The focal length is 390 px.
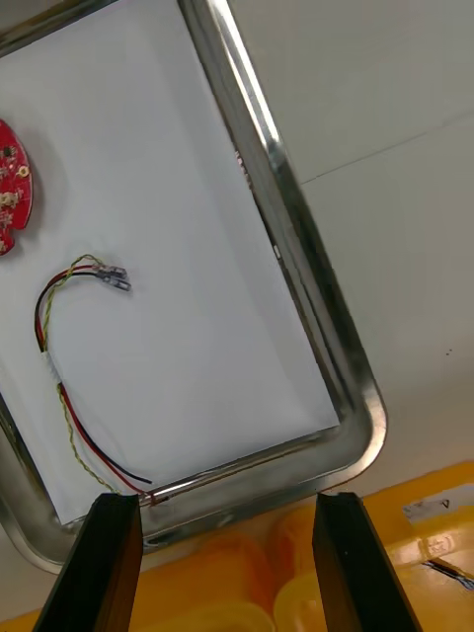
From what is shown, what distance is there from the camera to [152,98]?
0.238 meters

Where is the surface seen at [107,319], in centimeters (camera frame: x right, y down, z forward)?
(-8.1, 0.3, 25.9)

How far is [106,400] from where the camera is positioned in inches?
10.51

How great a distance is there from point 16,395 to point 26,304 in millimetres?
65

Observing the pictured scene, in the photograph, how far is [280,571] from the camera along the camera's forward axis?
0.245 meters

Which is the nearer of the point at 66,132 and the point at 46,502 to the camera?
the point at 66,132

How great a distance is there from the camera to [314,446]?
0.260 m

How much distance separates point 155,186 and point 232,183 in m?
0.049

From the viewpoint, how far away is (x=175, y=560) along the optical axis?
287 mm

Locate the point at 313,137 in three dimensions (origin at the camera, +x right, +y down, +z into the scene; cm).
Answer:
(5.3, -11.0, 24.0)

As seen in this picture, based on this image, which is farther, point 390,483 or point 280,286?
point 390,483

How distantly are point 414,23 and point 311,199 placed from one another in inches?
4.61

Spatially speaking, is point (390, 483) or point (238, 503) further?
point (390, 483)

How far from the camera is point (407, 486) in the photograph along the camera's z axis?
26.8 centimetres

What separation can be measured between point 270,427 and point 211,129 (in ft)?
0.645

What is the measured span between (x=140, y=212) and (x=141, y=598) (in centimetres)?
25.3

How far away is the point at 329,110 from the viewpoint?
23.7 cm

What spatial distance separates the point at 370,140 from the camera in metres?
0.240

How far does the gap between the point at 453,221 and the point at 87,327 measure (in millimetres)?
247

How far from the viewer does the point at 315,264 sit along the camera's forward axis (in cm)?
22.5

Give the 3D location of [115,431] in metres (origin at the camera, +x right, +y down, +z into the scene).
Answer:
(-0.079, 0.080, 0.270)
